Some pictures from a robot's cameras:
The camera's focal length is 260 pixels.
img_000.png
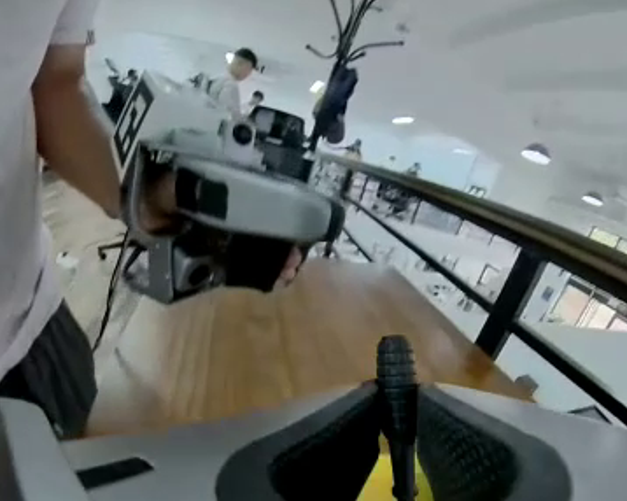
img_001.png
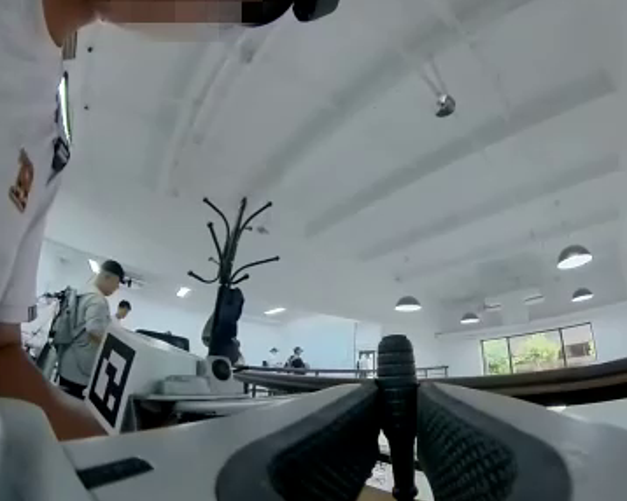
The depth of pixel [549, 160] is 9.7 ft.
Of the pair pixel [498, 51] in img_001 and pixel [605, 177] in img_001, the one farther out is pixel [605, 177] in img_001.
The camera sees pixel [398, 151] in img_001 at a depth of 12.3 ft.
